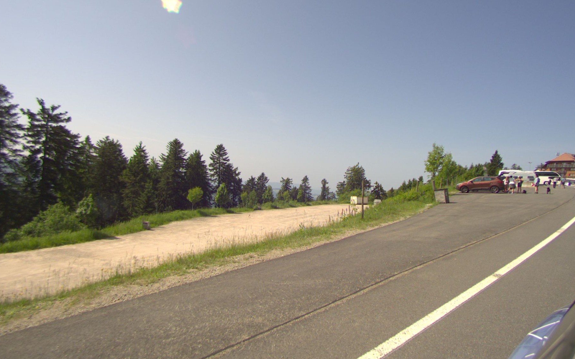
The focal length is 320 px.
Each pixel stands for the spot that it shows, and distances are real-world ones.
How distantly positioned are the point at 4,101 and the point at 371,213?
55.6 m

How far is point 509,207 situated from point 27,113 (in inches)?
2381

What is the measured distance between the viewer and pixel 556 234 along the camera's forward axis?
8.48m

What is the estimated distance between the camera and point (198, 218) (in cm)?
5167

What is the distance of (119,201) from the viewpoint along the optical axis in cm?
7869

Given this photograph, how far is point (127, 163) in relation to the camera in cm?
7936

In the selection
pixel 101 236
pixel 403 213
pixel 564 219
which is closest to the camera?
pixel 564 219

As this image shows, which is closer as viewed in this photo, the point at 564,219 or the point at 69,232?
the point at 564,219

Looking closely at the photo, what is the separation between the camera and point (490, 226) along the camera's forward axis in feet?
32.3

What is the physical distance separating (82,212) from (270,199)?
47.1 metres

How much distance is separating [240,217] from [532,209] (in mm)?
45735

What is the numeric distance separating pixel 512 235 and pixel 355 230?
4120mm

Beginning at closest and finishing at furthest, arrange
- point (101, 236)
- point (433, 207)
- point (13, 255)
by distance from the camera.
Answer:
point (433, 207)
point (13, 255)
point (101, 236)

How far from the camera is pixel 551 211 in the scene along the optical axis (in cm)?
1376

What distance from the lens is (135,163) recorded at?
223 ft

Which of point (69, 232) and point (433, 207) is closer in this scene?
point (433, 207)

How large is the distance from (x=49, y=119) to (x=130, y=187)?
19754 millimetres

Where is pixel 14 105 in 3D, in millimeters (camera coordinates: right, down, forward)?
(-41048, -10731, 47087)

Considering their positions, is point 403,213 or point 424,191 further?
point 424,191

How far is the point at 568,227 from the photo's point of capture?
9678mm

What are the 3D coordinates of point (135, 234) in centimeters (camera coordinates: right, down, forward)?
(-1733, 602, 3584)

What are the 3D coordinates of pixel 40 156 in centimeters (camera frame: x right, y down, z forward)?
(-3860, -343, 4896)

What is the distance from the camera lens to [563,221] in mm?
10724
